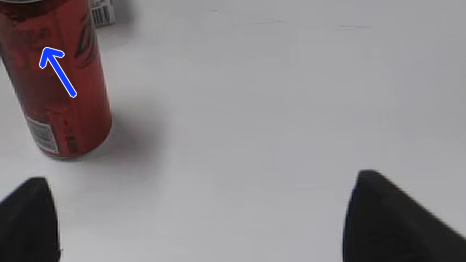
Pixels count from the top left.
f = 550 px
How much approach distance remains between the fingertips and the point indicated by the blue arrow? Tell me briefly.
18 cm from the fingertips.
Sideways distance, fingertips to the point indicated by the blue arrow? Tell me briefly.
8 cm to the left, roughly.
